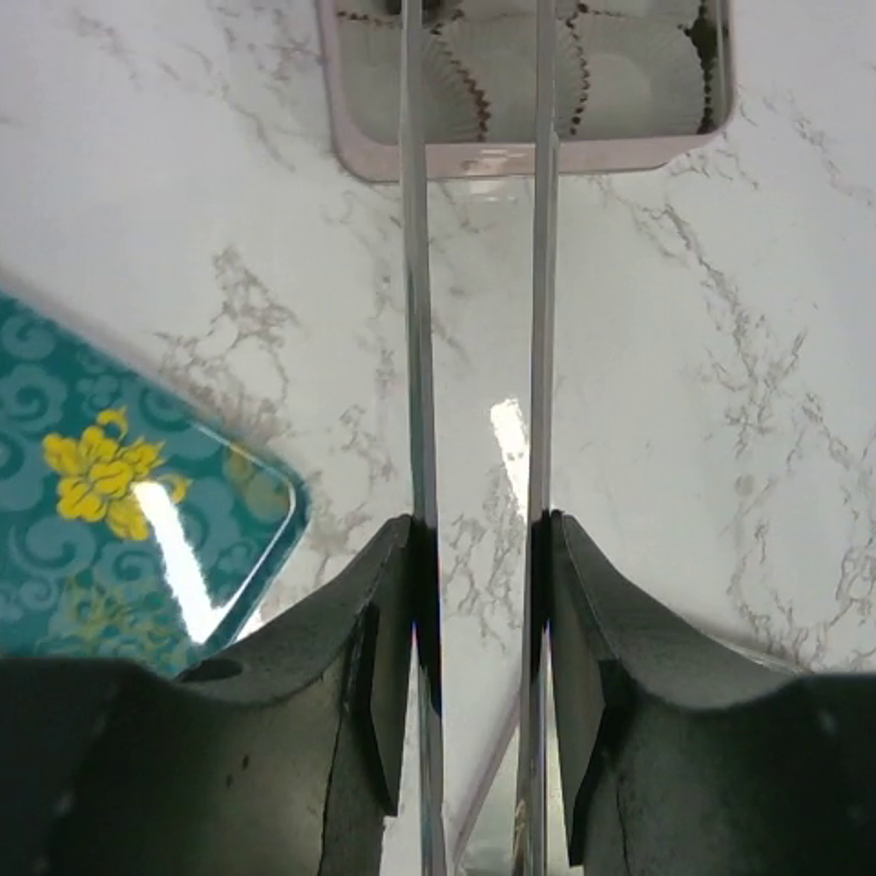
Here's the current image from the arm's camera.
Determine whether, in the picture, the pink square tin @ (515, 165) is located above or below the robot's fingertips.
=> above
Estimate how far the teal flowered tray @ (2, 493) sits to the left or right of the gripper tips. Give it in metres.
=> 0.22 to the left
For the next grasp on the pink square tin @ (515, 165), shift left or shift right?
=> right
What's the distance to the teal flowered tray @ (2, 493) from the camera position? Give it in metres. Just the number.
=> 0.32
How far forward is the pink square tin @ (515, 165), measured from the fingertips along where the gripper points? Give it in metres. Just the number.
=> 0.24
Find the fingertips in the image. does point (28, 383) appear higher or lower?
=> higher
